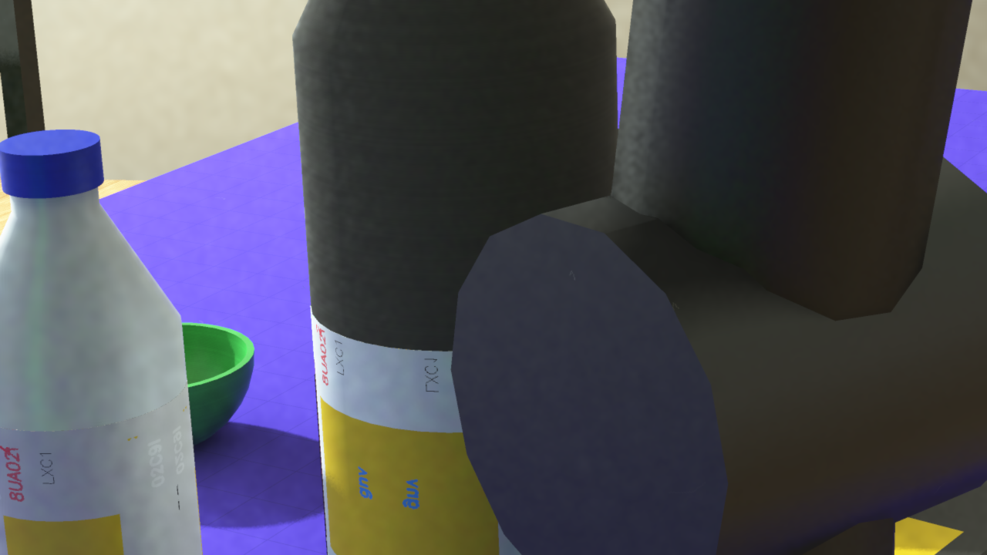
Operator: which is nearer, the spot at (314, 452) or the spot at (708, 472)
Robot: The spot at (708, 472) is closer to the camera.
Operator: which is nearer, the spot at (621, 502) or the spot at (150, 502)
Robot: The spot at (621, 502) is closer to the camera.
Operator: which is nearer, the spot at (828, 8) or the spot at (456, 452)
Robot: The spot at (828, 8) is closer to the camera.
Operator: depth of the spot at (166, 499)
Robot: Maybe 65.2 cm.
